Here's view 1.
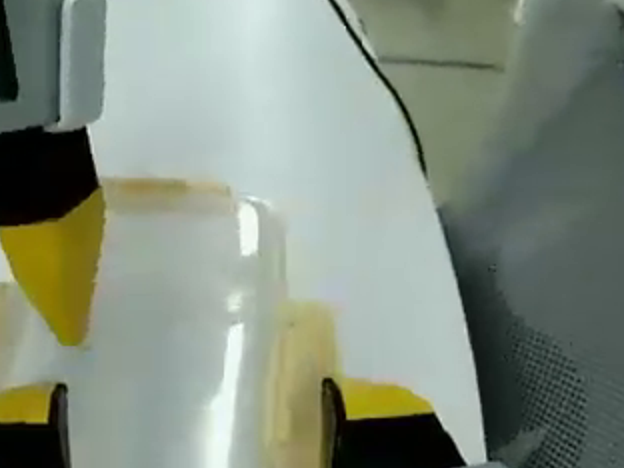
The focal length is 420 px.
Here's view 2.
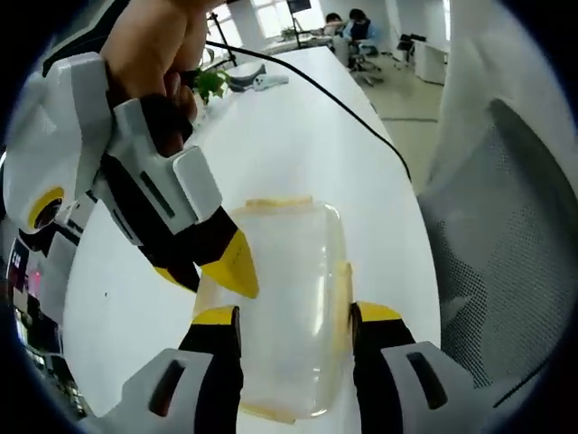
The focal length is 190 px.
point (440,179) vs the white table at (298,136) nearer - point (440,179)
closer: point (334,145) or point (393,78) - point (334,145)
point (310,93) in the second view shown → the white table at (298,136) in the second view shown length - 231mm
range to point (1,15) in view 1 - 62mm
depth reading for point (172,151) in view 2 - 72mm
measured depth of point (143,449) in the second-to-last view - 170mm
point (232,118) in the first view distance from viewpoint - 320mm
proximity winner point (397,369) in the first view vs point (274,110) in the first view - point (397,369) in the first view
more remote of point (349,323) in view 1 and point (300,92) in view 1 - point (300,92) in view 1
